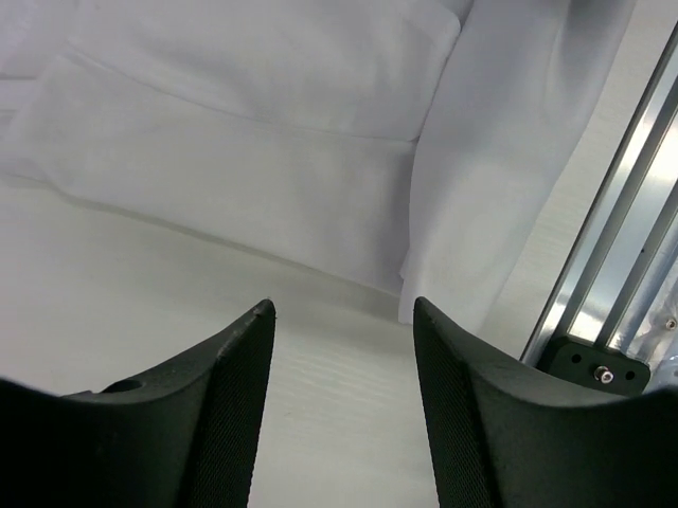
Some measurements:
Looking at the folded white cloth at (266,139) and point (537,321), what sits nearer the lens is the folded white cloth at (266,139).
The estimated depth of point (10,312) from the camera is 24.7 cm.
From where the picture was taken, point (19,234) is about 23.7 cm away.
The photo places point (257,35) at a depth of 21.5 cm.
The real-world distance between point (411,352) and the folded white cloth at (266,139) is approximately 15.8 cm.
Of point (459,68) and point (411,352), the one in front from the camera's view is point (459,68).
Seen from the camera, point (340,431) lies at a depth of 27.8 cm.
